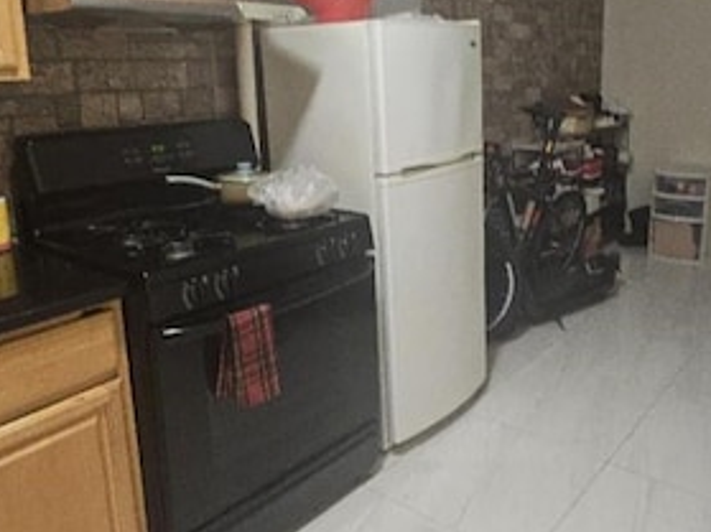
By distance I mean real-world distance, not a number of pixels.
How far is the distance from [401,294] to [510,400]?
33.0 inches

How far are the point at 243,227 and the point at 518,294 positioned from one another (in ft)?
5.69

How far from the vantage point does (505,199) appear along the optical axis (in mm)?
3209

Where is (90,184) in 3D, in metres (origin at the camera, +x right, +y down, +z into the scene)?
(-0.78, -0.26, 2.13)

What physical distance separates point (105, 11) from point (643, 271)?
3.71 meters

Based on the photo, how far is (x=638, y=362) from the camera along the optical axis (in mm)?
3031

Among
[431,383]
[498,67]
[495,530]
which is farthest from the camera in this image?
[498,67]

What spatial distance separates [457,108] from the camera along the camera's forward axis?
91.7 inches

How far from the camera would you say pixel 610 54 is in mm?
4819

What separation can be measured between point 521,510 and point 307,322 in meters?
0.91

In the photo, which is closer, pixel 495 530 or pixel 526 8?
pixel 495 530

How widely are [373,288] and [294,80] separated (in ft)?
2.54

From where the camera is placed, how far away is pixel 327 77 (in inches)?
86.7

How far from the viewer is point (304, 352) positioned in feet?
6.51

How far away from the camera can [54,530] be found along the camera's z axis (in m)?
1.64

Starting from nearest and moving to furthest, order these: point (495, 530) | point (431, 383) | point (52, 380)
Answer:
point (52, 380)
point (495, 530)
point (431, 383)

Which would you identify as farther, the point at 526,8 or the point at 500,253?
the point at 526,8

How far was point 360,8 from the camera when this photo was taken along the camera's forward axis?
2366mm

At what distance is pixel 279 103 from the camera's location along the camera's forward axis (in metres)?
2.40

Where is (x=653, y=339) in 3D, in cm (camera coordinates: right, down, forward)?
(150, 36, 326)

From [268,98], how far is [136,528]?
141cm

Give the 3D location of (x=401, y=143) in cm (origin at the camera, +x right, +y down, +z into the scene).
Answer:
(16, -40, 217)

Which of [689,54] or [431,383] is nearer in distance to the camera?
[431,383]
